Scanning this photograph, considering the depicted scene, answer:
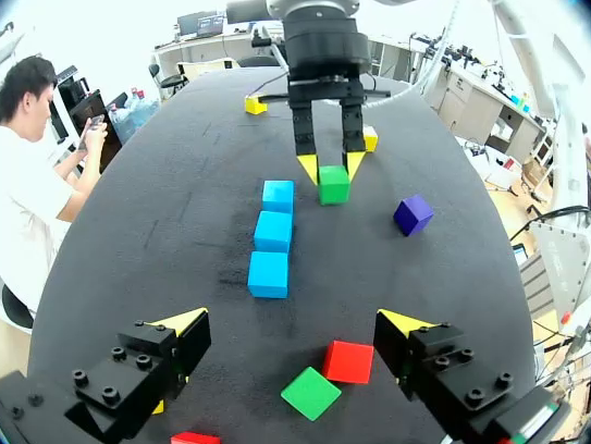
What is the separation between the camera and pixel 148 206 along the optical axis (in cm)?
25.4

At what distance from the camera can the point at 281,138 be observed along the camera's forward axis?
1.112ft

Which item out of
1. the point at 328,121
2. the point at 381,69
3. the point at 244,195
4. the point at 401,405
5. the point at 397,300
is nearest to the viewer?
the point at 401,405

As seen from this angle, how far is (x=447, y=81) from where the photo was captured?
1422mm

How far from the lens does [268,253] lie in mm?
188

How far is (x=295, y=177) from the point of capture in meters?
0.286

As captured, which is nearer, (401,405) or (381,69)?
(401,405)

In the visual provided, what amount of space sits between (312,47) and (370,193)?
7.41 inches

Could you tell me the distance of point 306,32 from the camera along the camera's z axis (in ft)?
0.415

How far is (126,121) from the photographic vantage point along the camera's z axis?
54.19 inches

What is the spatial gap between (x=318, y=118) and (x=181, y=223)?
29.6cm

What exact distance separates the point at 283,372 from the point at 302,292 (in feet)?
0.242

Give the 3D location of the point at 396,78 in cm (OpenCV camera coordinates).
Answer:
(125.7, -178.1, 223.5)

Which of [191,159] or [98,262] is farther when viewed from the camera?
[191,159]

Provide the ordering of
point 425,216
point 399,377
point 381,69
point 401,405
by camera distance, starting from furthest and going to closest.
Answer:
point 381,69 → point 425,216 → point 401,405 → point 399,377

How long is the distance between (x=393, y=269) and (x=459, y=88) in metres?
2.006

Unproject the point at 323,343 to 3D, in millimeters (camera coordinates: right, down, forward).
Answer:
(24, 101, 171)

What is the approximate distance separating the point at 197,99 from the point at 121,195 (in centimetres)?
31.5

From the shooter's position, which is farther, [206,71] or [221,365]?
[206,71]

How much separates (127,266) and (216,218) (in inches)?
4.68

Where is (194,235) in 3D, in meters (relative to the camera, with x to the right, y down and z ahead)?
(-0.109, 0.014, 0.230)

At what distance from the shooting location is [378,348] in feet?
0.311

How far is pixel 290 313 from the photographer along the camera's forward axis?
186mm
